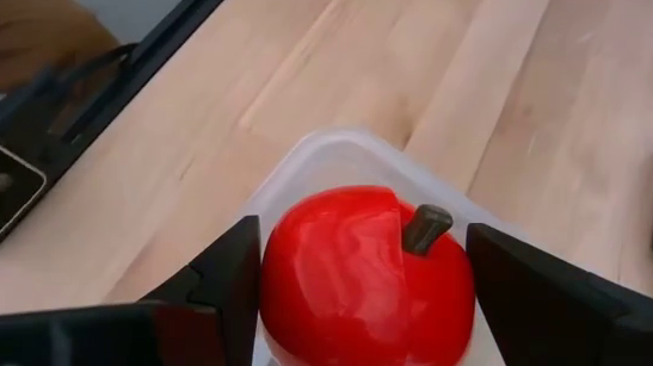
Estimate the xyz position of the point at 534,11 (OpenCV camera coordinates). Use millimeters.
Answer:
(162, -134, 294)

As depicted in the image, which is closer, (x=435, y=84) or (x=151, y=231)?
(x=151, y=231)

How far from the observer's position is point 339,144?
160 millimetres

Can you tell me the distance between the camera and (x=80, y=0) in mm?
237

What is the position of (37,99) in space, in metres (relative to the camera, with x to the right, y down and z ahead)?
(-0.133, -0.039, 0.179)

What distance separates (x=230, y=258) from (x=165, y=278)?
133mm

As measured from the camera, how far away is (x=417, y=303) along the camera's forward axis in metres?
0.081

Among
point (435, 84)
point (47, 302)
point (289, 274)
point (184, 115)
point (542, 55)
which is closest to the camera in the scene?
point (289, 274)

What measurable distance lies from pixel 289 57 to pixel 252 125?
0.177 feet

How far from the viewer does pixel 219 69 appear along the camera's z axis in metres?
0.237

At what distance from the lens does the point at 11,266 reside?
7.34 inches

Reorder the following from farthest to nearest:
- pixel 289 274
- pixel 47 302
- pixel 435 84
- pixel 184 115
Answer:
pixel 435 84, pixel 184 115, pixel 47 302, pixel 289 274

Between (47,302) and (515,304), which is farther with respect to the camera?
(47,302)

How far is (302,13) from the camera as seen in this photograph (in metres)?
0.260

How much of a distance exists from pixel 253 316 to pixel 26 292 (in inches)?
6.43

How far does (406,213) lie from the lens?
89mm

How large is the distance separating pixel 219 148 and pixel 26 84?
91mm

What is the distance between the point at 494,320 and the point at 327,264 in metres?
0.045

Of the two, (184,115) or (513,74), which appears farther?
(513,74)

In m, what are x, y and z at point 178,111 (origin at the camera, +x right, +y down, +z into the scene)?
(-0.085, -0.041, 0.224)

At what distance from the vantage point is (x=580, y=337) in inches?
2.63

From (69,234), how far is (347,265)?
17.4 cm

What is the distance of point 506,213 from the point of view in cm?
23.5
